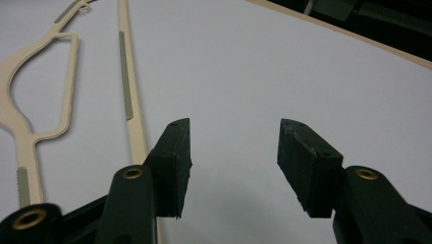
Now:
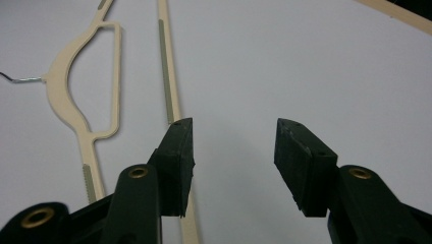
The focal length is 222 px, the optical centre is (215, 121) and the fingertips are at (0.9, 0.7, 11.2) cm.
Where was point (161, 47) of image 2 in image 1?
[121, 54]
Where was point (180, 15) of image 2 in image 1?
[142, 28]
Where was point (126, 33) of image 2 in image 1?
[85, 43]
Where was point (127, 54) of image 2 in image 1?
[84, 60]
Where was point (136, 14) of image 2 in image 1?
[96, 28]
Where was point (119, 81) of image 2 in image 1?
[73, 85]
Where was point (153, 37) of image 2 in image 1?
[113, 45]
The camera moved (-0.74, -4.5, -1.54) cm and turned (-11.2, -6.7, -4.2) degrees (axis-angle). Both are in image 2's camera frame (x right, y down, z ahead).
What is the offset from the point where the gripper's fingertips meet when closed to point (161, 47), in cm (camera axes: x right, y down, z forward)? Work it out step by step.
Same point in image 1: (121, 54)
Lens distortion: small
Without the rotation = (121, 54) rotated by (11.2, 6.7, 4.2) degrees = (151, 1)
Shift in y = 1 − 47 = -46 px
Pixels from centre = 1 − 121 = -120 px
Depth = (focal length × move down − pixels from centre × move ahead) / shift = (222 × (-4.5) − (-120) × (-1.54)) / (-46) = (-999 − 184.8) / (-46) = -1183.8 / (-46) = 25.7 cm
Right of the camera = (x − centre x) × depth / focal length = (161 − 215) × 25.7 / 222 = -6.3 cm
Down from the camera = (y − centre y) × depth / focal length = (47 − 121) × 25.7 / 222 = -8.6 cm
Offset = (right, down, depth) − fingertips = (-6.3, -8.6, 25.7) − (0.9, 0.7, 11.2) = (-7.2, -9.3, 14.5) cm
If I closed now, would that point be between the fingertips? no
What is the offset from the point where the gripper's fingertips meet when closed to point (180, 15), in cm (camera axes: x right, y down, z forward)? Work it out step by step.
Same point in image 1: (142, 28)
Lens distortion: small
Without the rotation = (142, 28) rotated by (11.2, 6.7, 4.2) degrees = (173, -29)
Shift in y = -29 − 15 = -44 px
Pixels from centre = -29 − 121 = -150 px
Depth = (focal length × move down − pixels from centre × move ahead) / shift = (222 × (-4.5) − (-150) × (-1.54)) / (-44) = (-999 − 231) / (-44) = -1230 / (-44) = 28.0 cm
Right of the camera = (x − centre x) × depth / focal length = (180 − 215) × 28.0 / 222 = -4.4 cm
Down from the camera = (y − centre y) × depth / focal length = (15 − 121) × 28.0 / 222 = -13.4 cm
Offset = (right, down, depth) − fingertips = (-4.4, -13.4, 28.0) − (0.9, 0.7, 11.2) = (-5.3, -14.1, 16.8) cm
If I closed now, would that point be between the fingertips? no
